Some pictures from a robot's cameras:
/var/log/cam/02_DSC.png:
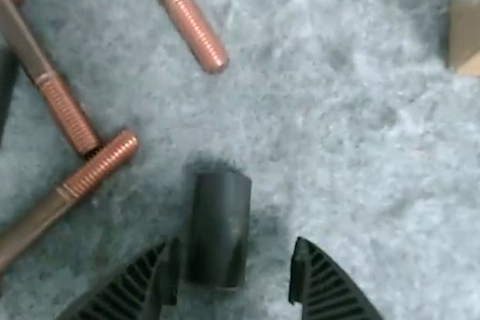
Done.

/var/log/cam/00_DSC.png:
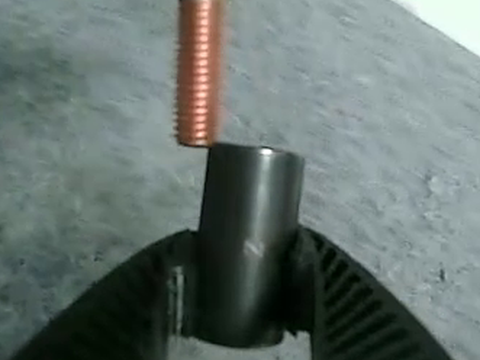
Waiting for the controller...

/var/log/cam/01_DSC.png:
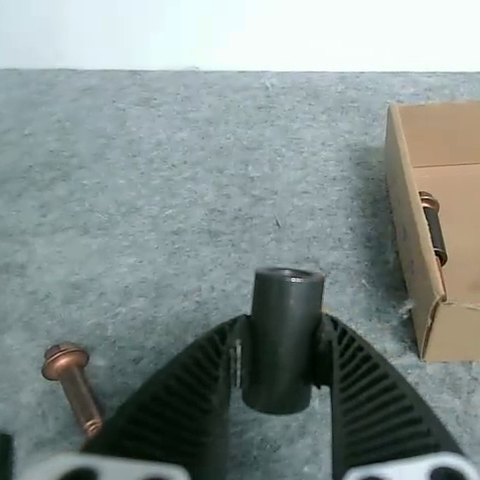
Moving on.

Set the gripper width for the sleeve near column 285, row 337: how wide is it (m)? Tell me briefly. 0.018 meters
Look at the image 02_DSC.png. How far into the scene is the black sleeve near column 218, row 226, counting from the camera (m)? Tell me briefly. 0.121 meters from the camera.
